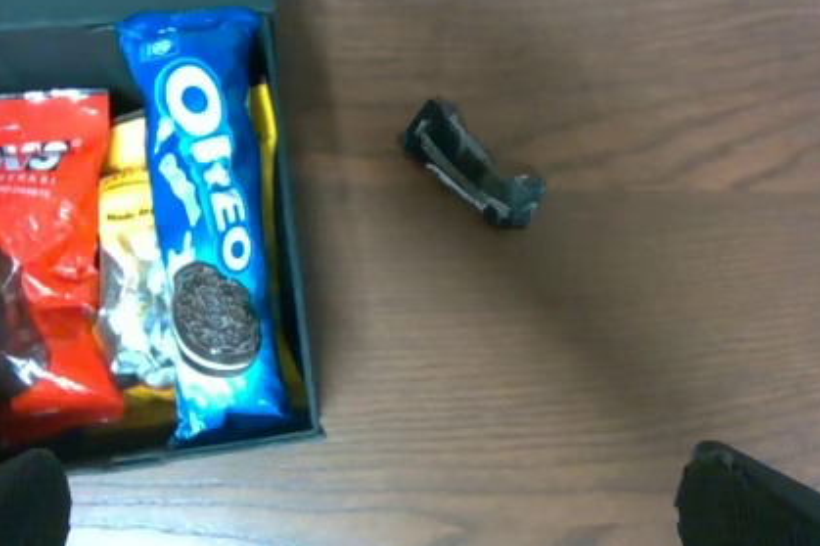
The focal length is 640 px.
**Question:** Is the robot's tool lined up with the small blue packet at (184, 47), allowing 4cm of error?
**Answer:** No.

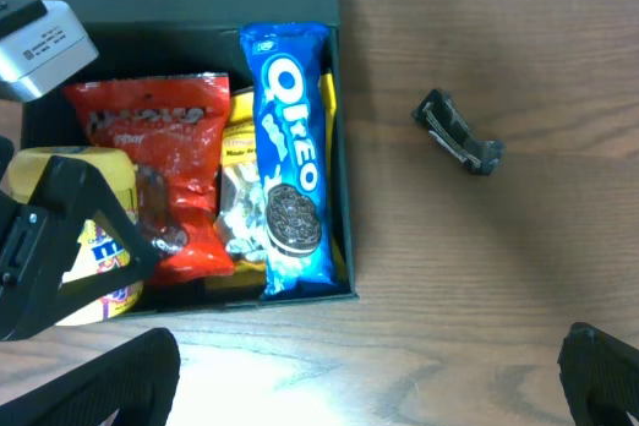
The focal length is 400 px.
**Question:** Is the robot's tool lined up with the small blue packet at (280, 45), allowing 4cm of error?
**Answer:** No.

